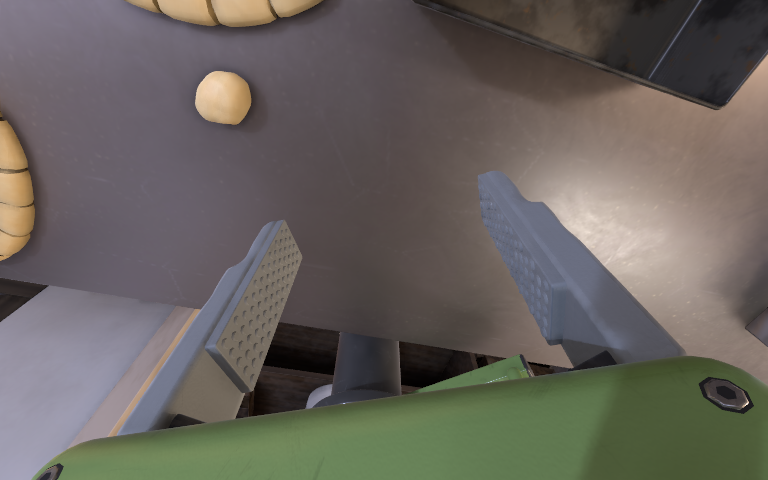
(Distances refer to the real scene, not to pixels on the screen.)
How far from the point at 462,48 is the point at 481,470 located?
313mm

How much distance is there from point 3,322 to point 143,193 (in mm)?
1395

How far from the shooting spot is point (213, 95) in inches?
10.74

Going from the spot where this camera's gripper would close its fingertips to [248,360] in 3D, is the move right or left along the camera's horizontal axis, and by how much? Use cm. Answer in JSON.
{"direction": "left", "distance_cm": 4.1}

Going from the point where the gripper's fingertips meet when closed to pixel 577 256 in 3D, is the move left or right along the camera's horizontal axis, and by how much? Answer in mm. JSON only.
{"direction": "right", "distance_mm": 47}

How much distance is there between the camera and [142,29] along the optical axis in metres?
0.269

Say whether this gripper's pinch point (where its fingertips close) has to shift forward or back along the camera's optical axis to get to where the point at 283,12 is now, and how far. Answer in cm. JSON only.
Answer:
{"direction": "forward", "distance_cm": 10.7}

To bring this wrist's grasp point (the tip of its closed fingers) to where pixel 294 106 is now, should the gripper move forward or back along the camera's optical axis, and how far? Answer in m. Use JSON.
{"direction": "forward", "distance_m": 0.156}

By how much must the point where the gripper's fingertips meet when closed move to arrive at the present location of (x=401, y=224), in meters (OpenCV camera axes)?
(0.021, -0.007, 0.226)

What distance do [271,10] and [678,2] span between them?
1.073 feet

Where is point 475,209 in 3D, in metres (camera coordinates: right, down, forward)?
(0.104, -0.035, 0.361)

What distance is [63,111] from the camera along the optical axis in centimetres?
30.4

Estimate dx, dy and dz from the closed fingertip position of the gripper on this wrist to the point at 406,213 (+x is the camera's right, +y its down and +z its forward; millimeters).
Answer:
(26, -19, 218)

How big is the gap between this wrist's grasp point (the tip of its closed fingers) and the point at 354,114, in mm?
196

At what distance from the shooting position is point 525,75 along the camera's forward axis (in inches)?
11.33

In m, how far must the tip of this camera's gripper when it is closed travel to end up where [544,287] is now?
0.083

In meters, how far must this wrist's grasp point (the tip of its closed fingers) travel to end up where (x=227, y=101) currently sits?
0.216

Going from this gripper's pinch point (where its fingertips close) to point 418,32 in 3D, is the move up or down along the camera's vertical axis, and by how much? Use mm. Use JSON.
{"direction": "up", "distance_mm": 165}

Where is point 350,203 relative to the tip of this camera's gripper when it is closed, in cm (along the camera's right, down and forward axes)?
(-3.7, -3.0, 21.1)

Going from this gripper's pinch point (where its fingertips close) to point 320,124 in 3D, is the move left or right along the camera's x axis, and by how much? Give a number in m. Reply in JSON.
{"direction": "left", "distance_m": 0.062}
